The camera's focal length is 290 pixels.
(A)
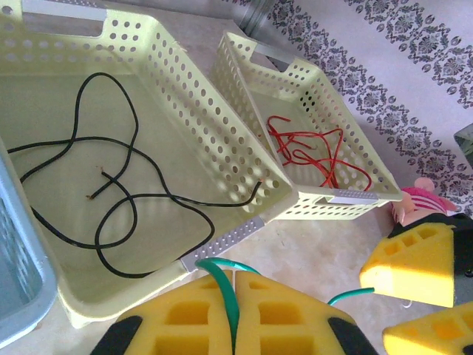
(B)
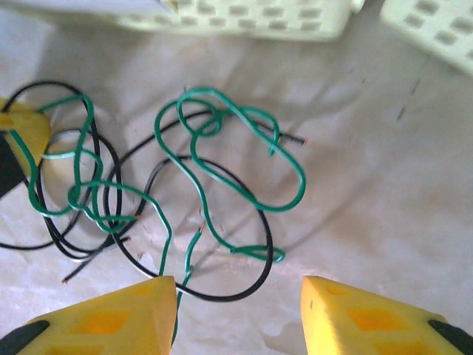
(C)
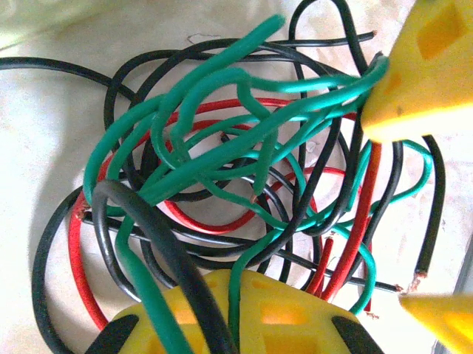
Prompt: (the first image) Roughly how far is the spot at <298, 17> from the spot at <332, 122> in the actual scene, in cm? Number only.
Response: 32.7

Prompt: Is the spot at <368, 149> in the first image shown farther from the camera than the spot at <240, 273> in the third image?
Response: yep

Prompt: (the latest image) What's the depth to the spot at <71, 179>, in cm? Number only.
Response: 9.3

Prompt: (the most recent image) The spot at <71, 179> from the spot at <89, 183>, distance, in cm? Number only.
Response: 2.7

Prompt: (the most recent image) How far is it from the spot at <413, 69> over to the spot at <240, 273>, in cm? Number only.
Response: 7.0

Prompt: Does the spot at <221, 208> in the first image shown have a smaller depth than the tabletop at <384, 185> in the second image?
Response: nope

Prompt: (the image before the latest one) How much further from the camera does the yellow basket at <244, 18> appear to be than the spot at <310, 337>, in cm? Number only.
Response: 4.9

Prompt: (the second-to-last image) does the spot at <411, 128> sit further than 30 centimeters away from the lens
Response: nope

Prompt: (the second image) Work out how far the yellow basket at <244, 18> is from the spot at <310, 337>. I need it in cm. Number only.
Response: 13.0

